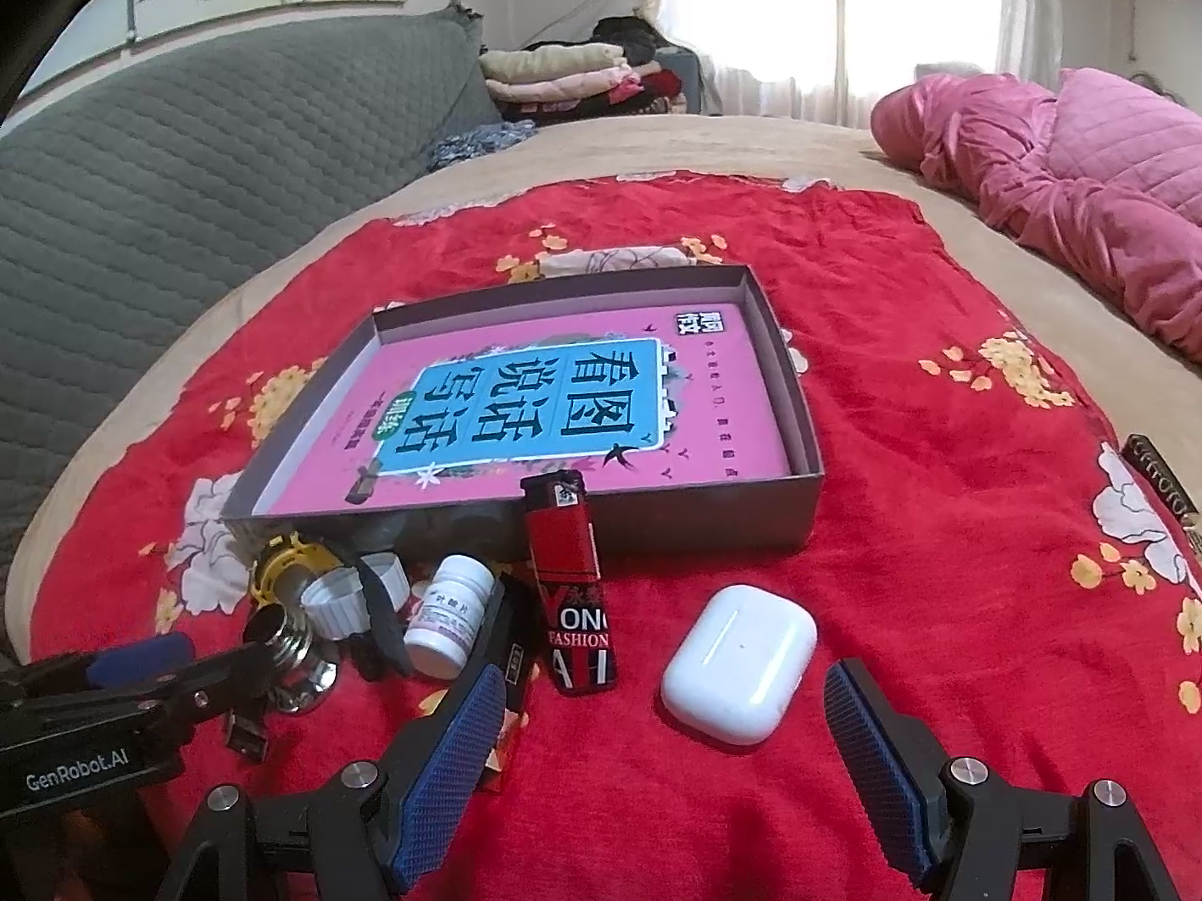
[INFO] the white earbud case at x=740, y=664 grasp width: 4 centimeters
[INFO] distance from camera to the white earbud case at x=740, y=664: 17 centimeters
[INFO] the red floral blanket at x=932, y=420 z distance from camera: 27 centimeters
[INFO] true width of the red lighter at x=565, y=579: 2 centimeters
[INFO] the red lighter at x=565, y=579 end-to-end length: 8 centimeters
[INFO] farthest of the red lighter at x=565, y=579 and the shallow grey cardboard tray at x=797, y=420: The shallow grey cardboard tray
